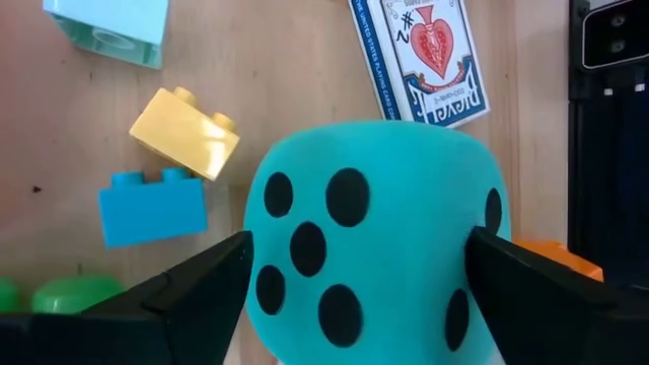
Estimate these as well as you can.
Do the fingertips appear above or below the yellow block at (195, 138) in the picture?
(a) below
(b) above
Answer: (a)
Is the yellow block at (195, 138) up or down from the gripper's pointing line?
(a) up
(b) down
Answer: (a)
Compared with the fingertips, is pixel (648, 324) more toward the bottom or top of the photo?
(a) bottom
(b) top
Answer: (a)
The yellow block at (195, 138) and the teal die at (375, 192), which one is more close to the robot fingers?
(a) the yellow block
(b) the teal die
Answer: (b)
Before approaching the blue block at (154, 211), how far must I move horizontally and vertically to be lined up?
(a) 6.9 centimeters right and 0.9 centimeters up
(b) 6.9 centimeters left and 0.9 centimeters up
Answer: (b)
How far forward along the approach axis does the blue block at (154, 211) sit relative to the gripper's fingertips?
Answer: 0.5 centimeters
